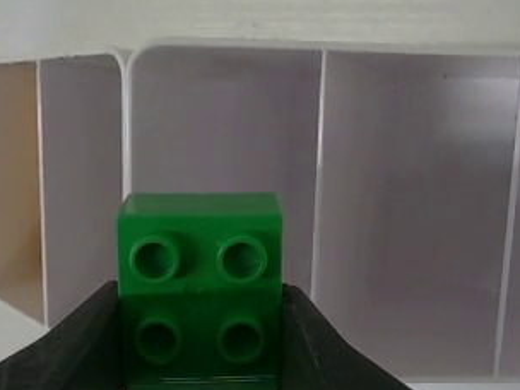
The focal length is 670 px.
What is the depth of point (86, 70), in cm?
22.8
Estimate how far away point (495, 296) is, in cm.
27.8
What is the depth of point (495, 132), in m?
0.269
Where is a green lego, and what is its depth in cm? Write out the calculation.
Location: (199, 296)
Endpoints: (120, 297), (281, 297)
Size in pixels = 281 − 120 = 161 px
Physical size ≈ 3.1 cm
Distance from the camera = focal length × physical size ÷ size in pixels = 670 × 3.1 ÷ 161 = 12.9 cm
